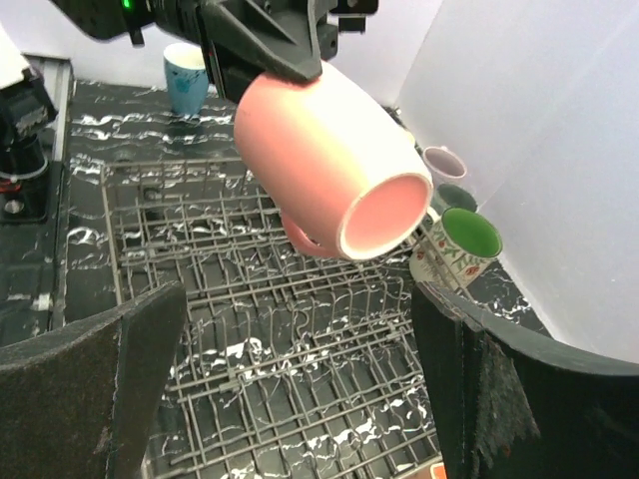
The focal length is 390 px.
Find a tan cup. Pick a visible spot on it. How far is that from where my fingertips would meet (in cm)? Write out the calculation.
Where the fingertips would meet: pixel (298, 287), depth ≈ 14.9 cm
Tan cup: pixel (346, 180), depth ≈ 17.5 cm
Ahead = object depth − fingertip depth = 17.5 − 14.9 = 2.6 cm
Right of the fingertips ≈ 2.0 cm
Down from the fingertips ≈ -4.5 cm
Straight-line distance = √(ahead² + right² + down²) = √(2.6² + 2.0² + (-4.5)²) = 5.6 cm
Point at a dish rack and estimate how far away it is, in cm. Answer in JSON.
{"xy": [296, 379], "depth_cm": 47.6}
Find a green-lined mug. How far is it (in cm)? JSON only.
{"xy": [466, 241], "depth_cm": 61.3}
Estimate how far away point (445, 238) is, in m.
0.569
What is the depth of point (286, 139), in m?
0.195
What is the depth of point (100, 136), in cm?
64.1
